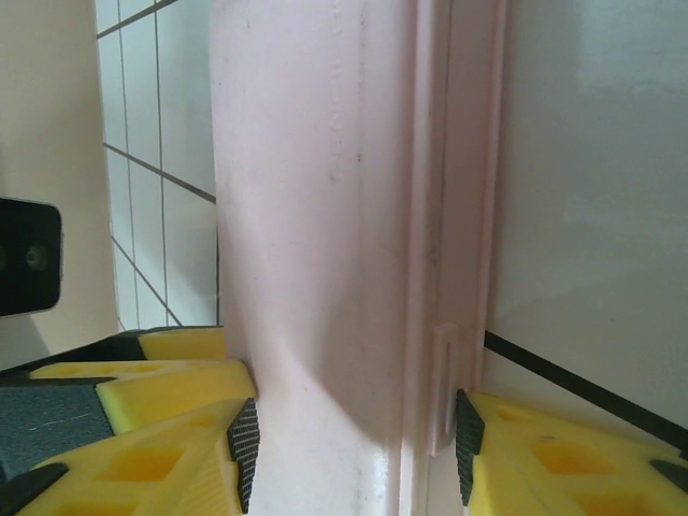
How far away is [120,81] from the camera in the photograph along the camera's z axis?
13.72 inches

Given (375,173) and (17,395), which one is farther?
(17,395)

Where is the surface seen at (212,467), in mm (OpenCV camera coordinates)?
(-21, 33, 69)

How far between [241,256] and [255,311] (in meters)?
0.018

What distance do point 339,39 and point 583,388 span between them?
0.276 ft

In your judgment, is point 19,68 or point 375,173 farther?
point 19,68

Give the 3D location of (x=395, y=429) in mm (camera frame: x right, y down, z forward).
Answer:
(11, 35, 89)

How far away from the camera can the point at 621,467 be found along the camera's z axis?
0.199 feet

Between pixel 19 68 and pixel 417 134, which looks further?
pixel 19 68

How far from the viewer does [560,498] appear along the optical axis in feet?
0.179

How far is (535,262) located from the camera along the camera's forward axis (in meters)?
0.086

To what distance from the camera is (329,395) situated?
103mm

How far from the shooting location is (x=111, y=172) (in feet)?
1.407

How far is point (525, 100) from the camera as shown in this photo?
8.3 cm

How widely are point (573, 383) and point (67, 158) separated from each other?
51.6 cm

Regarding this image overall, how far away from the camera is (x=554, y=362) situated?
0.085 metres

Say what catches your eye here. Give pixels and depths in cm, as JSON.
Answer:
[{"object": "box", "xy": [323, 215], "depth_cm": 9.7}]
